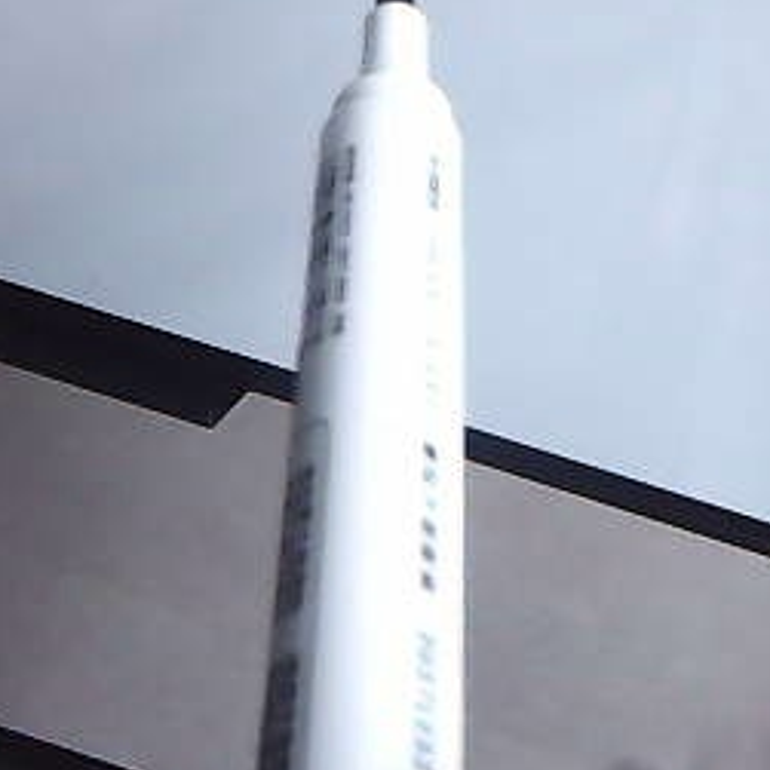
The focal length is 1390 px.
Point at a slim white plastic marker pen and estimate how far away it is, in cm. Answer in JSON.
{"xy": [363, 694], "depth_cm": 9.7}
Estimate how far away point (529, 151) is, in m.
0.447
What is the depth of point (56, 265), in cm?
54.1
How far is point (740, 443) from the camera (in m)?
0.494
